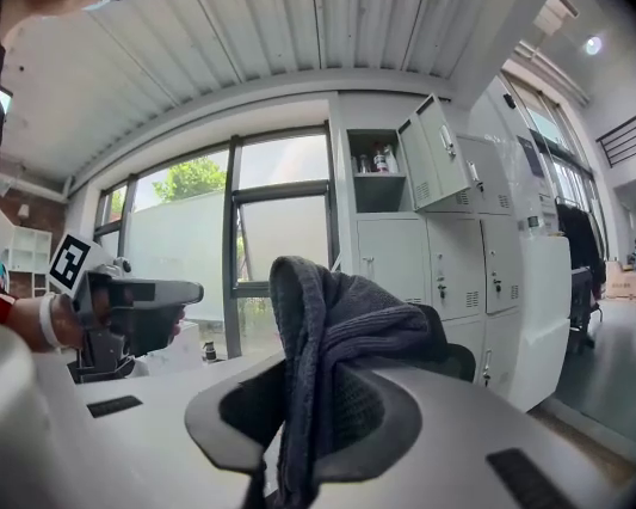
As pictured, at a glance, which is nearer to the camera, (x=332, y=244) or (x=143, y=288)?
(x=143, y=288)

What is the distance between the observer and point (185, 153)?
1700 millimetres

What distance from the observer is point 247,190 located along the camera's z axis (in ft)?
5.062

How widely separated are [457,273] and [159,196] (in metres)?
2.813

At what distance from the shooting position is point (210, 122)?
137.3 cm

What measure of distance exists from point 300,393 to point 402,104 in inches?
80.33

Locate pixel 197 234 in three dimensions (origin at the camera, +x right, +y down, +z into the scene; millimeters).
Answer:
(-1200, -201, 1594)

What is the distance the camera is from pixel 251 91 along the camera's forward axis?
1.241 meters

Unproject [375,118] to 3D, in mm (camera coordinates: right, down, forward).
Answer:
(487, -1129, 1287)

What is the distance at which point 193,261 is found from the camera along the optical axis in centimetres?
156.8

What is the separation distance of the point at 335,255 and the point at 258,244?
71.9 centimetres

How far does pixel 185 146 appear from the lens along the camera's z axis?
159.2 centimetres

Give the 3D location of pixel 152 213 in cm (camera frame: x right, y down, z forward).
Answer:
(-198.6, -50.8, 167.6)

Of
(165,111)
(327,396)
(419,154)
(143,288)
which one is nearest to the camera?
(327,396)

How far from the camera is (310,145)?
5.418ft

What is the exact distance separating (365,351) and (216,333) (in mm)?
1852

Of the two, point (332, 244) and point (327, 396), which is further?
point (332, 244)

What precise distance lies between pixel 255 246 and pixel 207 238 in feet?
1.682

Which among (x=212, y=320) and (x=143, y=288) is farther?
(x=212, y=320)

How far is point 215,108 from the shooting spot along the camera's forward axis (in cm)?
131.4

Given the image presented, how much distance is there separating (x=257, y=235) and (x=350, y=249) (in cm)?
113.9

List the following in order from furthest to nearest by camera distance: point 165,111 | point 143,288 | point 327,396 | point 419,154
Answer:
1. point 165,111
2. point 419,154
3. point 143,288
4. point 327,396

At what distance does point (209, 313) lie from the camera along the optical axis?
4.949 ft
